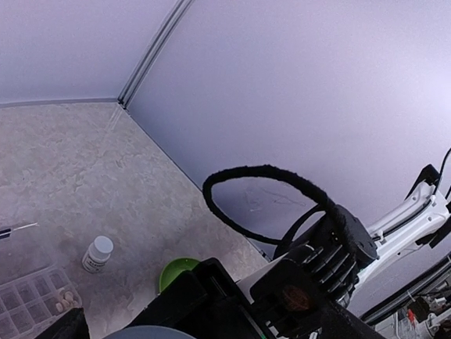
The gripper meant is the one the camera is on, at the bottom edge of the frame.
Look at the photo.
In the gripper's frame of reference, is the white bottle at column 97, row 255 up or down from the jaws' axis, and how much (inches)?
down by 6.1
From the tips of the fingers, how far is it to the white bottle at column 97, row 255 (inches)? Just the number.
11.9
